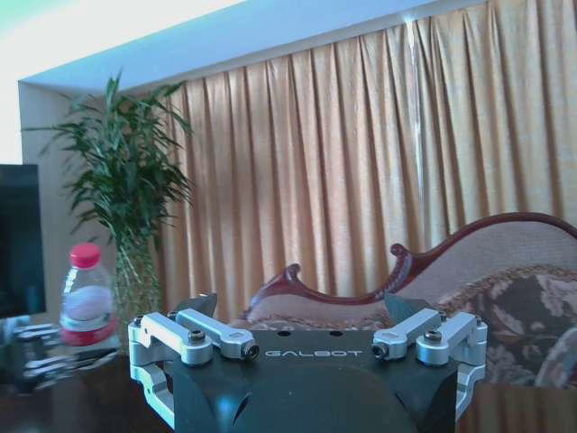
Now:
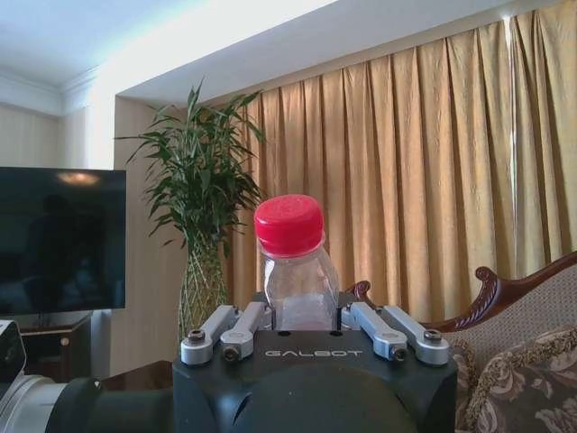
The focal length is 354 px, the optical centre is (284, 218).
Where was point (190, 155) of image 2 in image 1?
[112, 147]
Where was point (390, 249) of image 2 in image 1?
[317, 233]
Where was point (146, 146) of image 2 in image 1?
[61, 138]
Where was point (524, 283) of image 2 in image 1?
[430, 255]
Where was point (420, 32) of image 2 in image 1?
[336, 29]
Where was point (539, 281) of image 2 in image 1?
[441, 252]
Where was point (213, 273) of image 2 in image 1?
[143, 268]
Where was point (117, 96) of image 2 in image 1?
[21, 82]
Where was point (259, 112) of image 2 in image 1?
[183, 102]
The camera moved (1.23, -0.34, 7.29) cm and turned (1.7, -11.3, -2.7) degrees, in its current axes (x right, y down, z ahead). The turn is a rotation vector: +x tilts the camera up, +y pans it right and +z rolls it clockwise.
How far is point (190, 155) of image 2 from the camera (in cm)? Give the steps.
In image 1: (112, 147)
Lens distortion: small
Corrected for the turn = (112, 147) rotated by (-1.7, 11.3, 2.7) degrees = (195, 157)
Disparity in x = 195 - 190 = 5 px, too small to triangulate
Estimated depth ≈ 213.8 cm
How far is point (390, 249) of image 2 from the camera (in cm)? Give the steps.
In image 1: (317, 233)
Lens distortion: small
Corrected for the turn = (317, 233) rotated by (-1.7, 11.3, 2.7) degrees = (389, 248)
Disparity in x = 389 - 390 = -1 px, too small to triangulate
Estimated depth ≈ 227.7 cm
